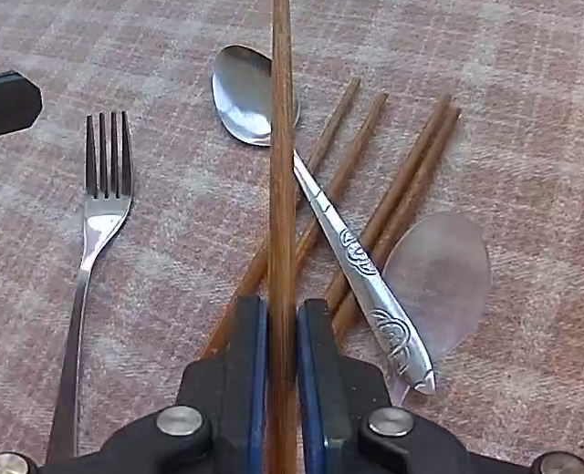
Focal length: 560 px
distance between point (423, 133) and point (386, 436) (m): 0.152
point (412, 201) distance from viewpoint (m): 0.201
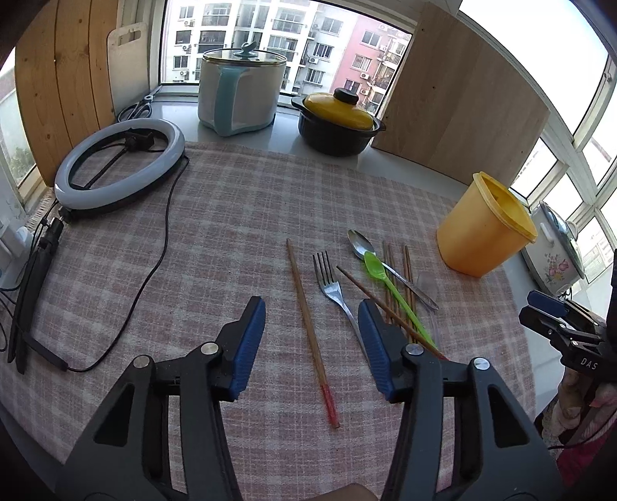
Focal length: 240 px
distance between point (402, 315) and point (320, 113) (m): 0.357
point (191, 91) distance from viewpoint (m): 0.472
